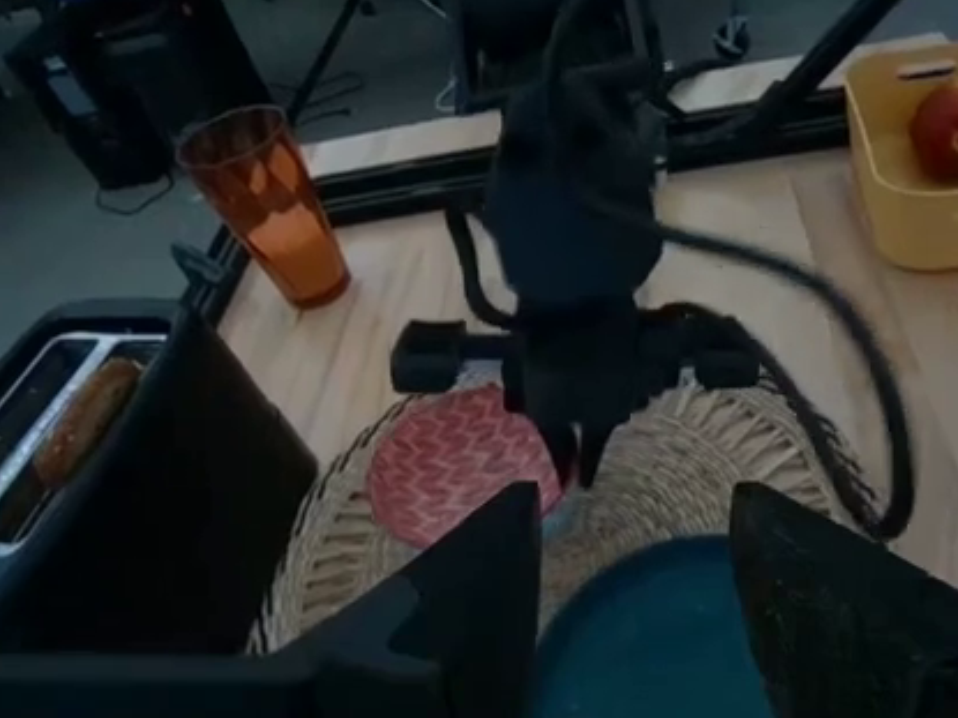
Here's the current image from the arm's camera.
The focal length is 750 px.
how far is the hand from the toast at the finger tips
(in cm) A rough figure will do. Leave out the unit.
37
